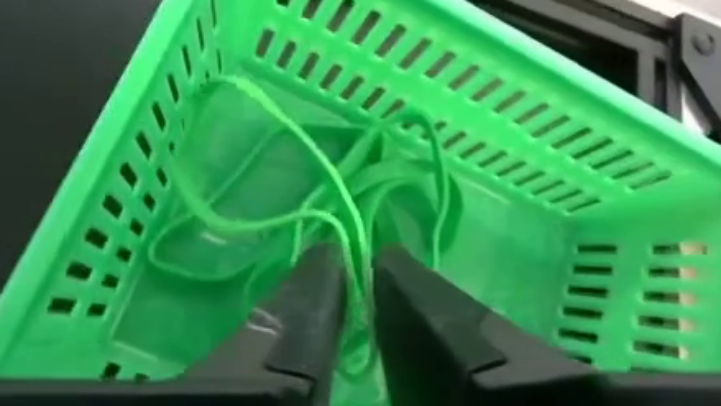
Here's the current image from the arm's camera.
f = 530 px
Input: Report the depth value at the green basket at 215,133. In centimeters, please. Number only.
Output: 15.6
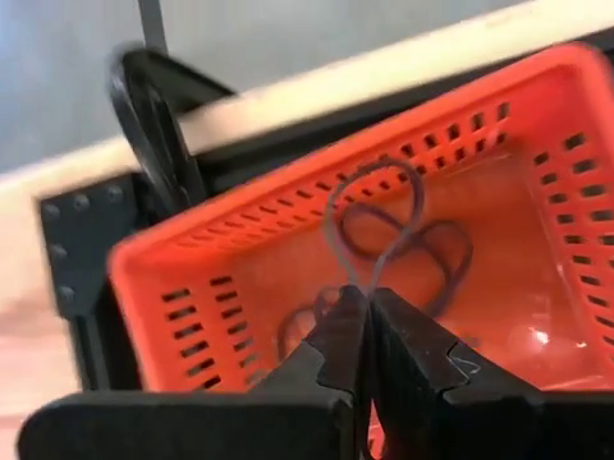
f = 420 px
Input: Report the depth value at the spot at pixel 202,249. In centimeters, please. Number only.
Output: 16.1
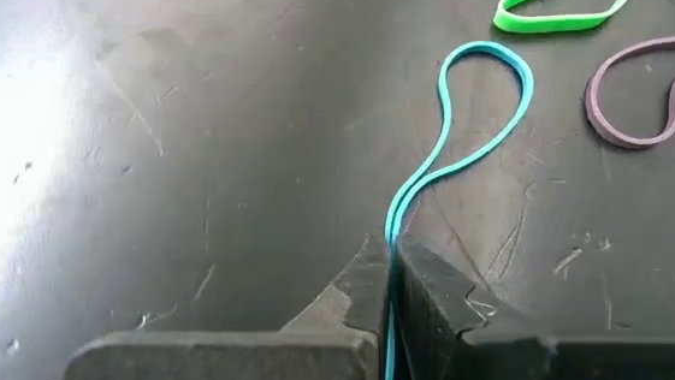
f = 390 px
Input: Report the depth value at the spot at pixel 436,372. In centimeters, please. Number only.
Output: 6.7
